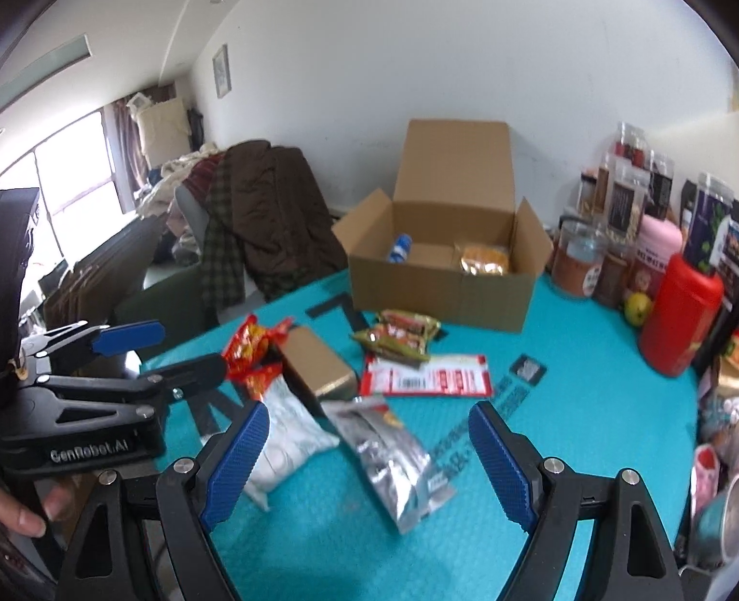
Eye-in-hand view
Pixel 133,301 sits 79.8 centimetres from the camera.
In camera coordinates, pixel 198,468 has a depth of 6.7 centimetres.
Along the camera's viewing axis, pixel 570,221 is 42.5 centimetres out.
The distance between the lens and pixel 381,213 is 49.2 centimetres.
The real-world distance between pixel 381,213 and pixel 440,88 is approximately 42.8 centimetres.
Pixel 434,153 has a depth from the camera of 55.1 centimetres.
